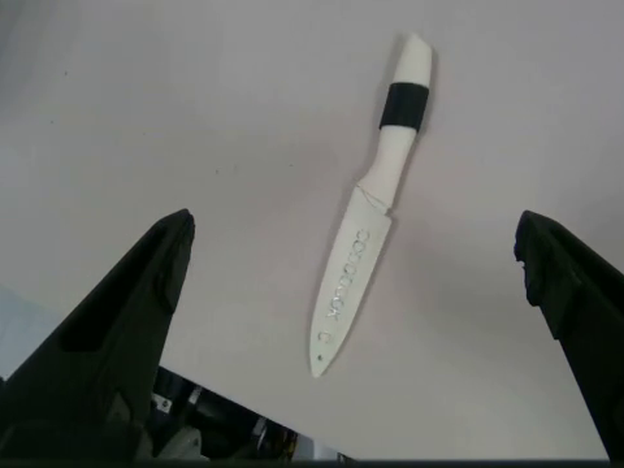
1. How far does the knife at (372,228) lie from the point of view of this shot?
about 24.1 centimeters
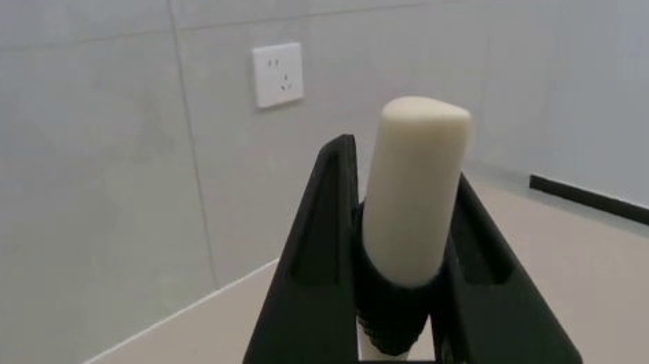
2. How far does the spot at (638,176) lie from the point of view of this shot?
about 141.1 centimeters
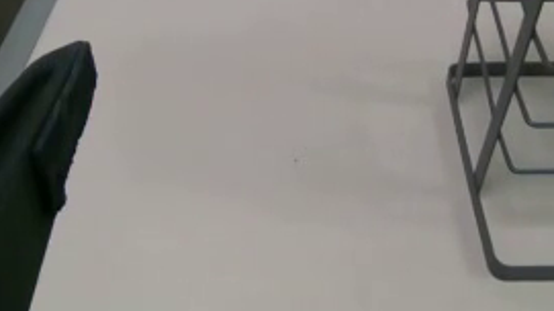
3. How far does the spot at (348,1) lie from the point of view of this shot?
about 47.0 centimeters
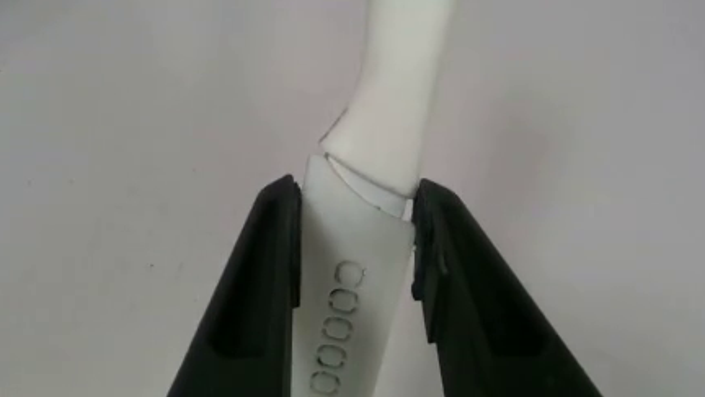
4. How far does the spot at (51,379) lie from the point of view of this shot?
about 21.7 centimeters
